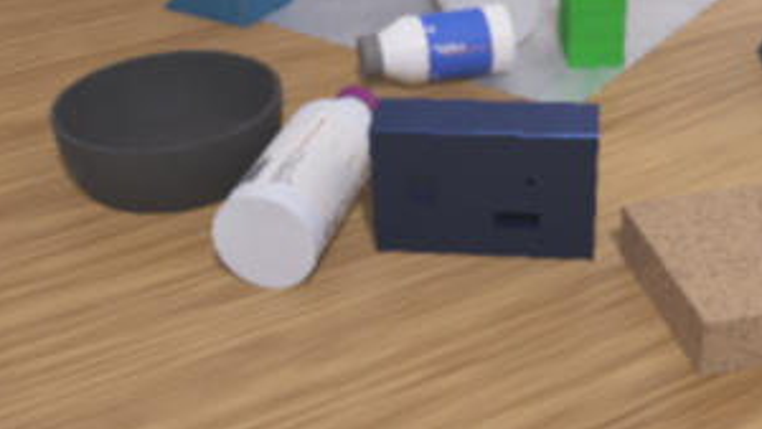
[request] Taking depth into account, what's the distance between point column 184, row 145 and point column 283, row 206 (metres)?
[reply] 0.099
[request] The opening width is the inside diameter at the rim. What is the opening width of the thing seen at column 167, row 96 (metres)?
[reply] 0.131
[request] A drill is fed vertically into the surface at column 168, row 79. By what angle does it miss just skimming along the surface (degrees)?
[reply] 8
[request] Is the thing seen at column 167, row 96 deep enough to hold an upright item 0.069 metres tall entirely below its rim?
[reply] Nope
